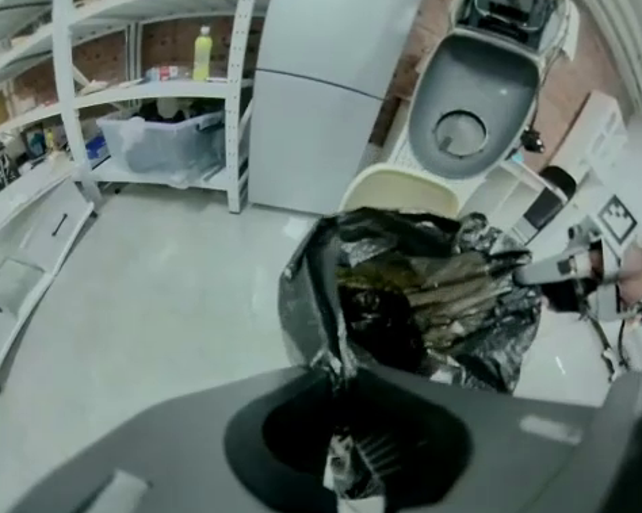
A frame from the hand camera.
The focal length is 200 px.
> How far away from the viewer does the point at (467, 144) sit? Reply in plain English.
The point at (467, 144) sits about 45.3cm away.
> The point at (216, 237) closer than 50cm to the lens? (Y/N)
N
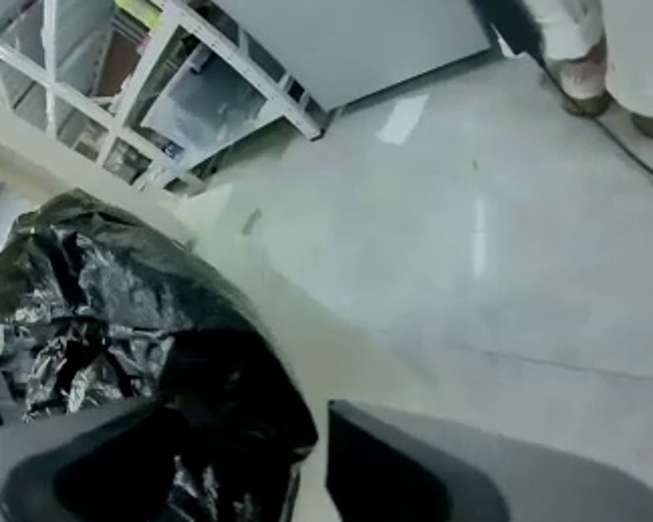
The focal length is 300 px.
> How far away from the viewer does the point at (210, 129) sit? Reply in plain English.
The point at (210, 129) sits about 98.4cm away.
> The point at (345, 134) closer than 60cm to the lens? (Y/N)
N
